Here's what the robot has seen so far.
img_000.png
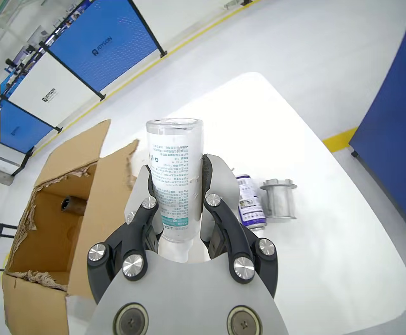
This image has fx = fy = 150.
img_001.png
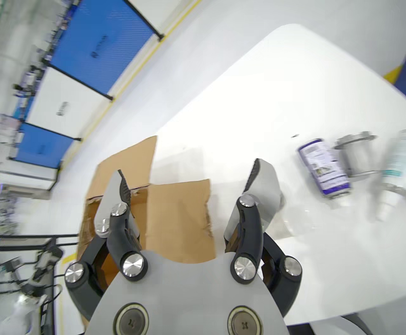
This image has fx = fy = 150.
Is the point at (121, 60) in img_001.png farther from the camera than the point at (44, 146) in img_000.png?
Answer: no
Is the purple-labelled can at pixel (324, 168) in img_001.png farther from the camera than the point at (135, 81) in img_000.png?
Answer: no
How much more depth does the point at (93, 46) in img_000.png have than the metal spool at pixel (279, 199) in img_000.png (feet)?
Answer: 6.4 ft
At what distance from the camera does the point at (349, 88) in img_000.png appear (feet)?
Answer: 3.1 ft
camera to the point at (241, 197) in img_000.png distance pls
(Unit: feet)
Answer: 0.9 ft
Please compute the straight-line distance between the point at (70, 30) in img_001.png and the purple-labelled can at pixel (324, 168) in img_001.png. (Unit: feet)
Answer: 10.2 ft
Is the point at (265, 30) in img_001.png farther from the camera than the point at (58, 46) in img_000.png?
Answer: no
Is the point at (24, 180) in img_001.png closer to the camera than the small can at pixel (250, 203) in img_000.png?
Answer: no
